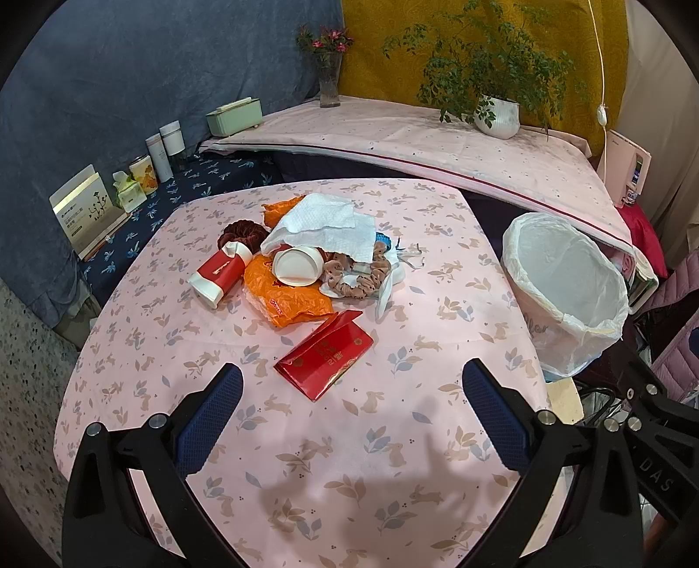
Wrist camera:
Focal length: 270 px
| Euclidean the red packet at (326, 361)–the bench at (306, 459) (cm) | 10.0 |
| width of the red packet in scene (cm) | 5.1 |
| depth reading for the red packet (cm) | 25.9 |
